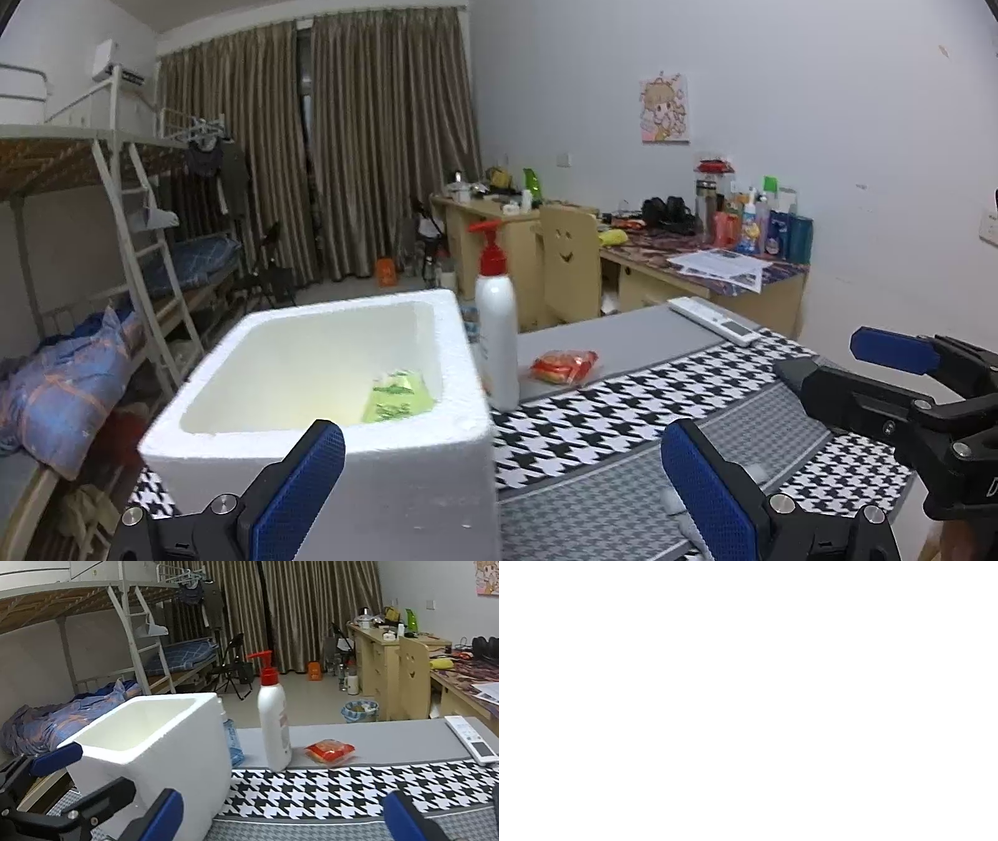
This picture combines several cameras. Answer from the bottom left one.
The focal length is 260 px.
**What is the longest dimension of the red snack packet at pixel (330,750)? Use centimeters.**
8.0

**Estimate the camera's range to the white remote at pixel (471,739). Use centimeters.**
40.4

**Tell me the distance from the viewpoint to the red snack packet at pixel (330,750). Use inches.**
17.2

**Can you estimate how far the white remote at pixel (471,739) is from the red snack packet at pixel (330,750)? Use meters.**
0.285

